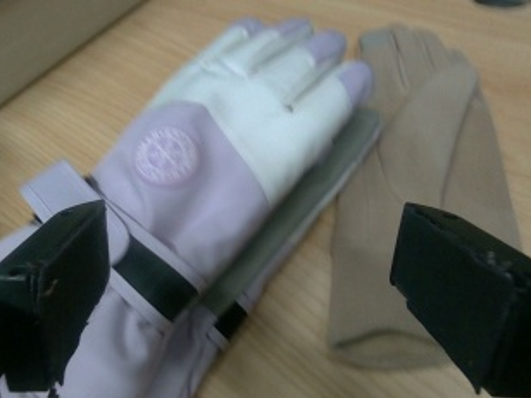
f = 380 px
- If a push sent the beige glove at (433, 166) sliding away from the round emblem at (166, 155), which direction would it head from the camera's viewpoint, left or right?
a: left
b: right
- b: right
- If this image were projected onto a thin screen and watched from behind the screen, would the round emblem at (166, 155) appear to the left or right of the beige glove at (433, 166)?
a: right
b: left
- a: right
